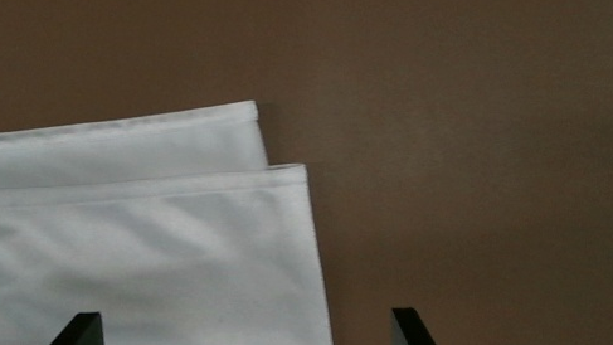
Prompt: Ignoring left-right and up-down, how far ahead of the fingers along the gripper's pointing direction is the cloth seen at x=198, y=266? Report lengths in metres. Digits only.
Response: 0.113

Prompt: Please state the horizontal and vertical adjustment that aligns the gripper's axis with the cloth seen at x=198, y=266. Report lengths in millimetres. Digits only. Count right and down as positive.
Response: [-35, 26]

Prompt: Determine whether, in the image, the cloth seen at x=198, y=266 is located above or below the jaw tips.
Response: above

